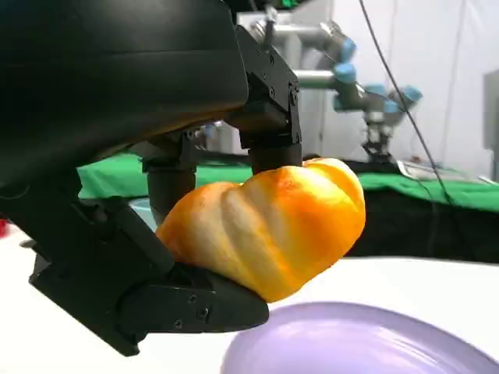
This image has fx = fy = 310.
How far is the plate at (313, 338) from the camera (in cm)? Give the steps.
Actual span: about 18.2 cm
Edge pixels: (235, 338), (458, 338)
Span in pixels = 458 - 235 = 223 px
Depth = focal length * actual span / span in pixels = 310 * 18.2 / 223 = 25.3 cm
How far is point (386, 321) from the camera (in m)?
0.291
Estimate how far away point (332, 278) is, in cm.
42.2
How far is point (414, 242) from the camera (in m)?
0.730
